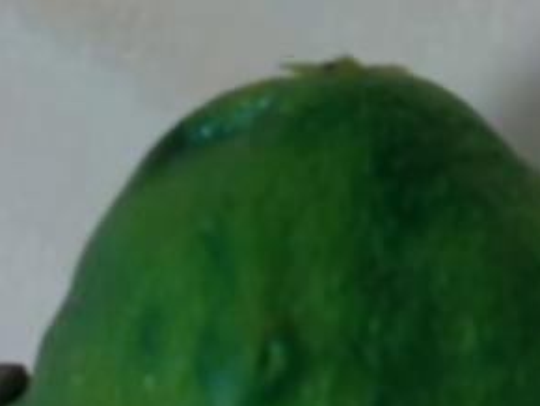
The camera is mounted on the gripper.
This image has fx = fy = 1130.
Q1. How far are the point at 466,69 and the point at 215,373 from each other (millimeters)?
A1. 92 mm

Q2. Does the gap between the lens and the point at 466,69 exceed 280 mm?
A2. no

Q3. Please report the distance between the lens and the point at 159,287. In millimeters, please.
A3. 86 mm

Q4. If I'm looking through this camera, how far away is the point at 365,200 (millimeters)?
A4. 85 mm

Q5. i need the depth for the point at 311,328
In millimeters, please.
A5. 81 mm

Q6. Tell me the distance from the viewpoint to the point at 215,373. In millimeters, please.
A6. 81 mm

